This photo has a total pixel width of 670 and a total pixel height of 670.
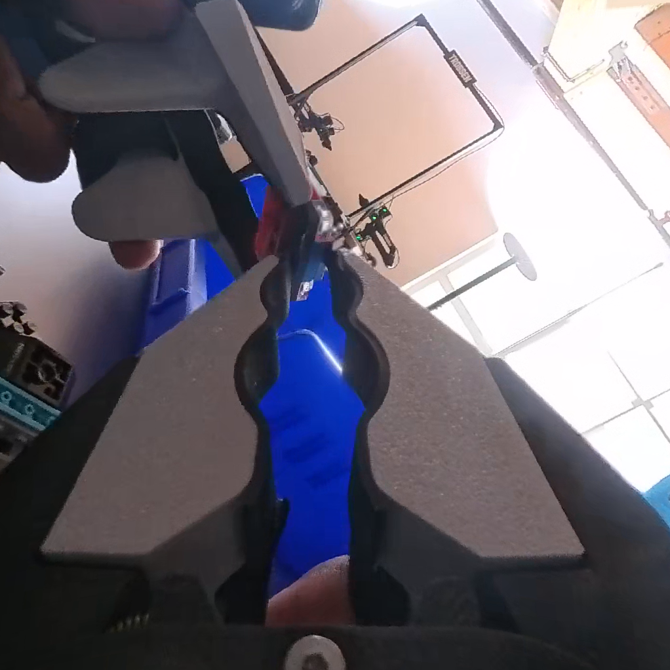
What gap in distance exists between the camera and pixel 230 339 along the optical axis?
0.100 metres

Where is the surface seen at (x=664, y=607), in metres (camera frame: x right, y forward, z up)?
(0.038, 0.064, -0.031)

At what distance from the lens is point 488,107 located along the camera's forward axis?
9.797 feet

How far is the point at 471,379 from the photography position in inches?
3.70

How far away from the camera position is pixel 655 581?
2.59 inches

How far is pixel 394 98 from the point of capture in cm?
396.5

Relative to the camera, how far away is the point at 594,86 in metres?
3.823

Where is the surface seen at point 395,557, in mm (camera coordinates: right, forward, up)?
(8, 74, -30)

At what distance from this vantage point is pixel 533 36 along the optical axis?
3918 millimetres

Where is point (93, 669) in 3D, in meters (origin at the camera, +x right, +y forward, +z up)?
(-0.023, 0.051, -0.031)

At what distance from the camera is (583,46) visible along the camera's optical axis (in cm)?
336.0

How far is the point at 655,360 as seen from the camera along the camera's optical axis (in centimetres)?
383.6
